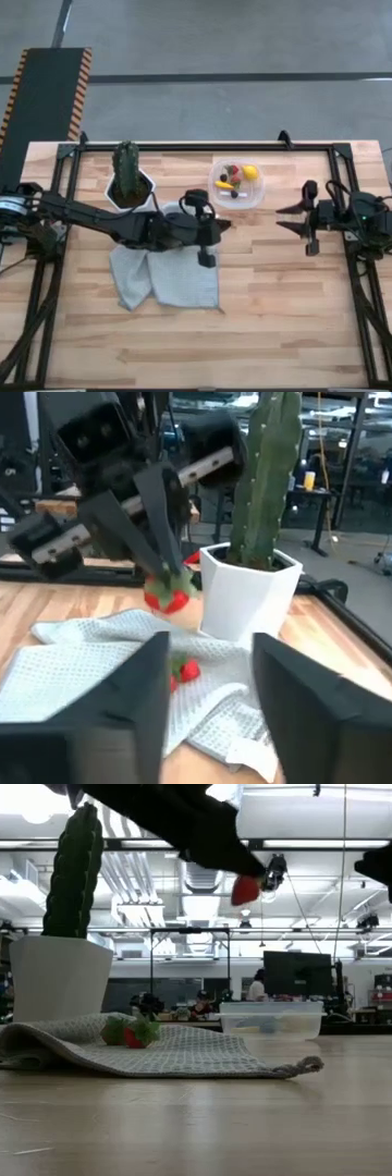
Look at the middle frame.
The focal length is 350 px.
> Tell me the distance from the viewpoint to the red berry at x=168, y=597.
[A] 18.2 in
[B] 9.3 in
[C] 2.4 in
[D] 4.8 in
[B]
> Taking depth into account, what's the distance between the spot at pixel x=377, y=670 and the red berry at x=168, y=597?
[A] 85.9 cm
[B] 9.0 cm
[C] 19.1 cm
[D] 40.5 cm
[D]
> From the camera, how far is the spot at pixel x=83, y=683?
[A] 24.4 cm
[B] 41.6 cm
[B]
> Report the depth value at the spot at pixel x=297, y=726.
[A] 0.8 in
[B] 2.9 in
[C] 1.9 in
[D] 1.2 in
[B]
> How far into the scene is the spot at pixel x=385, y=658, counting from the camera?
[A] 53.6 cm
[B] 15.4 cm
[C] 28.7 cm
[A]
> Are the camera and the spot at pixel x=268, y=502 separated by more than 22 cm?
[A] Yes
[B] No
[A]
